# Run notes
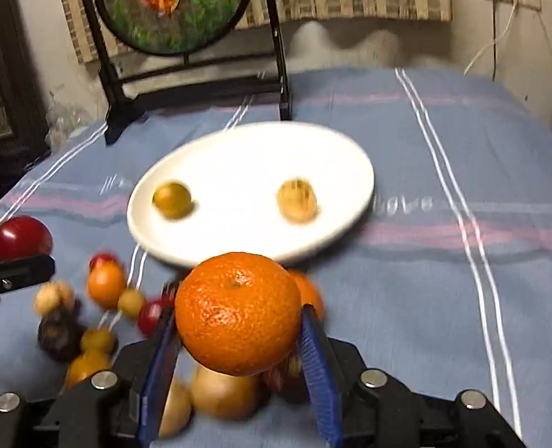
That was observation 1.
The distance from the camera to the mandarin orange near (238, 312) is 10.0 cm.
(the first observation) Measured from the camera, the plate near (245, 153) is 43.6 cm away.
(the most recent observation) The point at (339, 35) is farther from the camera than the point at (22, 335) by 79.9 cm.
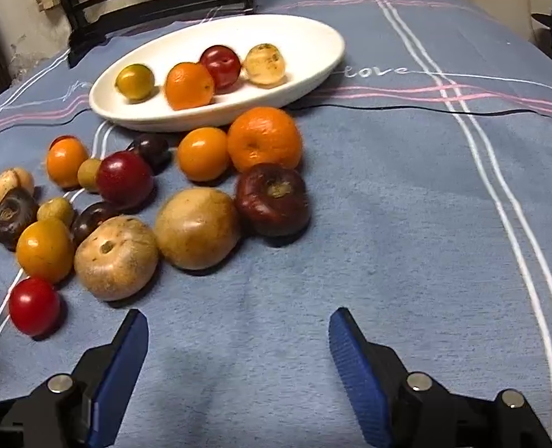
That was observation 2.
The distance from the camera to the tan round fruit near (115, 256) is 15.0 cm.
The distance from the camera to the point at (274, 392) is 12.7 cm.
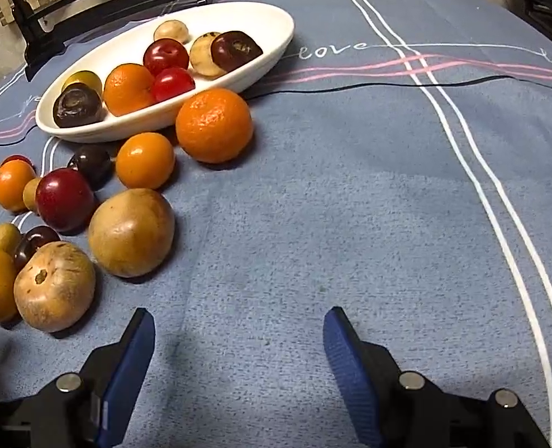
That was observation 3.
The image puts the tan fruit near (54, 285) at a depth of 12.7 cm.
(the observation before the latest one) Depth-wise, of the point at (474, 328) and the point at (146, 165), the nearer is the point at (474, 328).
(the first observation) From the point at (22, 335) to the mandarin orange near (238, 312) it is 28.5 cm.
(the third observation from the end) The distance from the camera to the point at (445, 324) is 22.0 cm.
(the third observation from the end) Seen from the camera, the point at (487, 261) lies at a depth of 25.1 cm.
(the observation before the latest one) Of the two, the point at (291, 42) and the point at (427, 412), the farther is the point at (291, 42).
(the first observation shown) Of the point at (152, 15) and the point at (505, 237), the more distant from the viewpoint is the point at (152, 15).
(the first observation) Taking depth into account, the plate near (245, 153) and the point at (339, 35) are 87.3 cm apart.
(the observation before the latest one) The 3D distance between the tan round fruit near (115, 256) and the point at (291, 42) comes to 31.4 cm.
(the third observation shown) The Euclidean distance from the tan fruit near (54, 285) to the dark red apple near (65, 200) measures 6.6 cm.
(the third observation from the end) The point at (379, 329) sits 22.8 cm from the camera.
